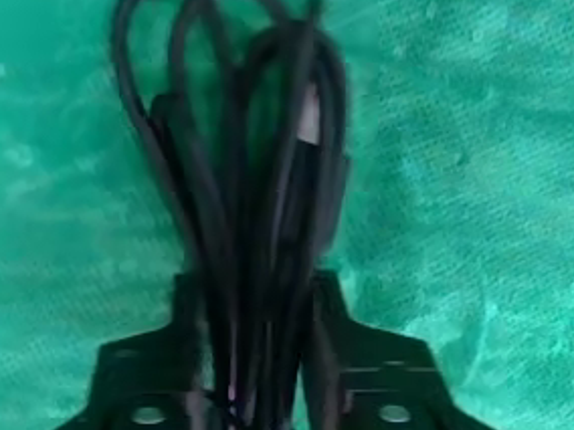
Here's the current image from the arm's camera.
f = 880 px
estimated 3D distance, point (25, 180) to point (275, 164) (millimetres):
51
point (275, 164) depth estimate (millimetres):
149
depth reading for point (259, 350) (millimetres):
147
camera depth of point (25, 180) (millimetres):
167
